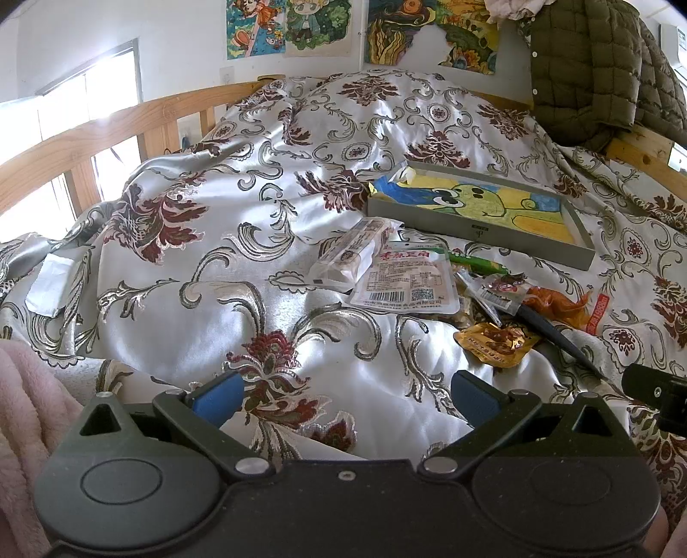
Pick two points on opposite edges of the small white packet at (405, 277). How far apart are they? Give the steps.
Physical size ≈ 9.2 cm
Opposite edges: (364, 275), (453, 280)
Size in the image = √((453 − 364)² + (280 − 275)²) = 89 px
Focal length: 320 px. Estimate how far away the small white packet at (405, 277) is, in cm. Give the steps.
Distance from the camera = focal length × physical size ÷ size in the image = 320 × 9.2 ÷ 89 = 33.1 cm
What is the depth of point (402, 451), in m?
0.183
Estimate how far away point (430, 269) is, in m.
0.321
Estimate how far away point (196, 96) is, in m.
0.570
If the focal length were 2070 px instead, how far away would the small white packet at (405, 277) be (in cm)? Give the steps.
Distance from the camera = focal length × physical size ÷ size in the image = 2070 × 9.2 ÷ 89 = 214.0 cm
